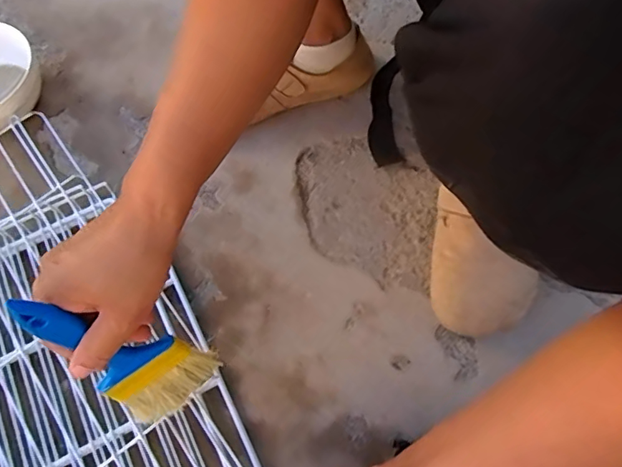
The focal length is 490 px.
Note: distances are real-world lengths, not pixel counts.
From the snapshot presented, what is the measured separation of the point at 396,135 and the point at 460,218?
156 millimetres

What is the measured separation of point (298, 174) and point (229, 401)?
264 mm

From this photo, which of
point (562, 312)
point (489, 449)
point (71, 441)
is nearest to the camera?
point (489, 449)

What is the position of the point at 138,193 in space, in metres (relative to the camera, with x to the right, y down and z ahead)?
(-0.109, -0.025, 0.302)

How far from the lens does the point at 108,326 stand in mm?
301

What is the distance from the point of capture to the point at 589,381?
0.891 ft

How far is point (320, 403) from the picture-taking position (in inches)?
18.69

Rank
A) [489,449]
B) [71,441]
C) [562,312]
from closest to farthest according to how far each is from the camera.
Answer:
[489,449], [71,441], [562,312]

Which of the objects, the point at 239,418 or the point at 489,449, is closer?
the point at 489,449

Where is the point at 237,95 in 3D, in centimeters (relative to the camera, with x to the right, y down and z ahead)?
(-4.8, -9.0, 31.5)

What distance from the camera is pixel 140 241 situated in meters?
0.30

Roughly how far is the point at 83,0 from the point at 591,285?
30.13 inches

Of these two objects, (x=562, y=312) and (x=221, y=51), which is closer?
(x=221, y=51)

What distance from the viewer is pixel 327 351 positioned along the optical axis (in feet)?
1.62

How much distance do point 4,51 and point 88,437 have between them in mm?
486

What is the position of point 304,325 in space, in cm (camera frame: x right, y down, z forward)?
(-0.7, 9.5, 50.1)

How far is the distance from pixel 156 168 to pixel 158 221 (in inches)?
1.31

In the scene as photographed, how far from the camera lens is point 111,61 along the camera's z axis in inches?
25.57

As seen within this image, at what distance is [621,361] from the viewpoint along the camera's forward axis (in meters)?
0.26

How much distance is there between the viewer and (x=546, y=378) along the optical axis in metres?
0.29

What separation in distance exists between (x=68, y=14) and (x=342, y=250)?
0.53 m

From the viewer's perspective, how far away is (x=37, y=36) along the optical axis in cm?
66.7

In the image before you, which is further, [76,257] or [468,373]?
[468,373]
